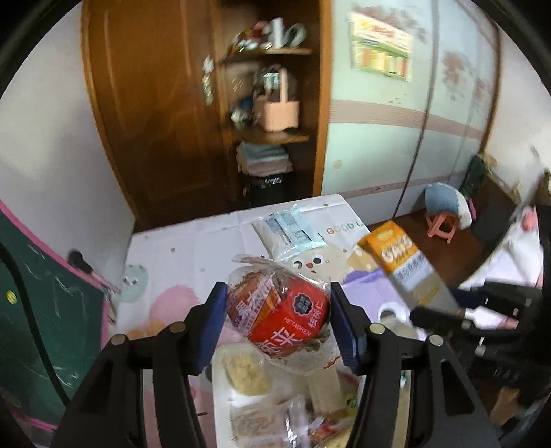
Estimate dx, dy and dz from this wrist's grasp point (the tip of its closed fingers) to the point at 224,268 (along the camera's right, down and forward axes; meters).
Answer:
(-0.110, 0.043, 0.330)

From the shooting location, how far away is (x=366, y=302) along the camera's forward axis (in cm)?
39.0

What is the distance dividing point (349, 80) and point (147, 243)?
98.2 cm

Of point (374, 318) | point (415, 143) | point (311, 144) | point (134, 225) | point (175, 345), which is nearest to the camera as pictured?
point (175, 345)

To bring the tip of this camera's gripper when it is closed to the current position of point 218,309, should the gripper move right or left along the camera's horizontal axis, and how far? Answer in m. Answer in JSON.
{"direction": "left", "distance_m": 0.027}

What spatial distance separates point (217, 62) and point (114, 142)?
0.870m

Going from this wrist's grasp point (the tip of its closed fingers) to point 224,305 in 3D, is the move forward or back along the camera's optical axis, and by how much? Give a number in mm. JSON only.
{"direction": "back", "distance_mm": 26}

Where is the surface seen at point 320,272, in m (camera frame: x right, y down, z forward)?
(0.100, 0.083, 0.448)

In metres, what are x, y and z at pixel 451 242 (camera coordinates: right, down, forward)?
(1.523, 0.072, 1.345)

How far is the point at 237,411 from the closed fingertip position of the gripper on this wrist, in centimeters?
28.5

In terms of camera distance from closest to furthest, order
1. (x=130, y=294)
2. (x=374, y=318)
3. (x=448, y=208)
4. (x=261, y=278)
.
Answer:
1. (x=261, y=278)
2. (x=374, y=318)
3. (x=130, y=294)
4. (x=448, y=208)

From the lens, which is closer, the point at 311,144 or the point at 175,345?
the point at 175,345

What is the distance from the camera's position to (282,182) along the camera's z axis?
1256 millimetres

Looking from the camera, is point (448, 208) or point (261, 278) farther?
point (448, 208)

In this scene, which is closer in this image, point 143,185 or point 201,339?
point 201,339

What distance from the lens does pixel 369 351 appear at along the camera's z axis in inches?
2.56

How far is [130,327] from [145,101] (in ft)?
4.289

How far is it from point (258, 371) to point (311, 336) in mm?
231

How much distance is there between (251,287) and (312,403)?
287 millimetres

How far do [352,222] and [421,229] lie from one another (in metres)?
1.368

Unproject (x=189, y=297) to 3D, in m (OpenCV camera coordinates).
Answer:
(-0.178, 0.135, 0.408)

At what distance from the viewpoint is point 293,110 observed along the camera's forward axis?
0.894m

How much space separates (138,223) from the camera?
1522 millimetres

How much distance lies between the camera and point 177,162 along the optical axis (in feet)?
4.423

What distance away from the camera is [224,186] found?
1.612 metres

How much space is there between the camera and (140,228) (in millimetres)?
1497

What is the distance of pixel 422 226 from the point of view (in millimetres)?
1496
